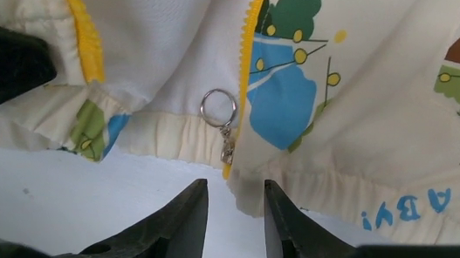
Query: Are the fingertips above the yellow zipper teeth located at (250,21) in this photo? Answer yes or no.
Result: No.
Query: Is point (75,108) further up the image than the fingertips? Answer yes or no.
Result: Yes.
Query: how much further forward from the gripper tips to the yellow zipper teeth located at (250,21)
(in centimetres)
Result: 5.5 centimetres in the pointing direction.
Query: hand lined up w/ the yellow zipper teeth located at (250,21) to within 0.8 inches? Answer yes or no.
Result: no
